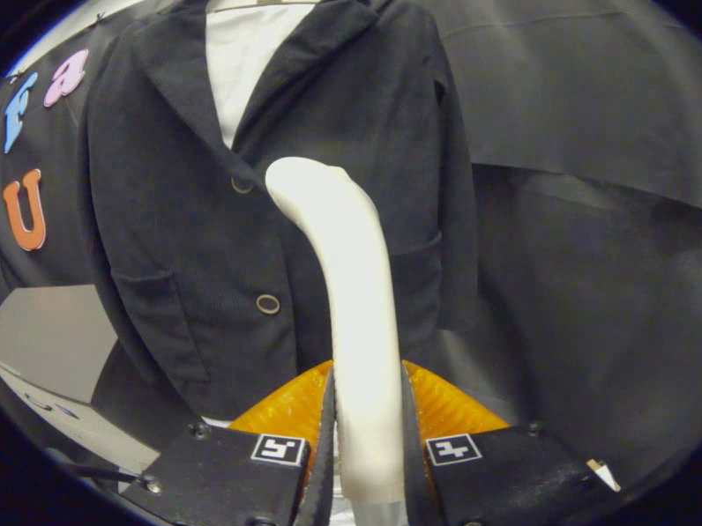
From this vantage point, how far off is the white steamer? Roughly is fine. It's about 0.12 m away.
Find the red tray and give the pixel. I can't find the red tray in this picture.
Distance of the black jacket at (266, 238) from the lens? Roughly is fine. 0.24 m.
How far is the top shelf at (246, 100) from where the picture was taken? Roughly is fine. There isn't a top shelf in this view.
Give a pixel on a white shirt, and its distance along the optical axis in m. (242, 62), 0.18 m
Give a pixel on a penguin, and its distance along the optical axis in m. I don't see a penguin.
